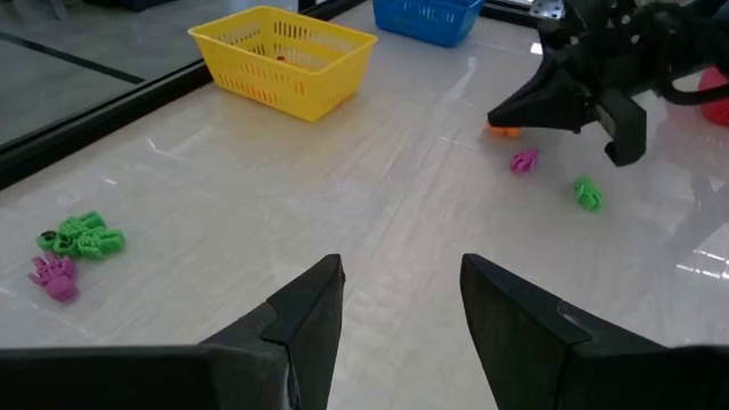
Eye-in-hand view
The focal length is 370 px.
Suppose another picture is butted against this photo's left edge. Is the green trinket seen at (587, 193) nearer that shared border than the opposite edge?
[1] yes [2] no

2

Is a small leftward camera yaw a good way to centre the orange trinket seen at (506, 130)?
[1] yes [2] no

2

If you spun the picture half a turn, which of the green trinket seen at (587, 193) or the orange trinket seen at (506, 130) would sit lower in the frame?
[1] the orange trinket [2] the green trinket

1

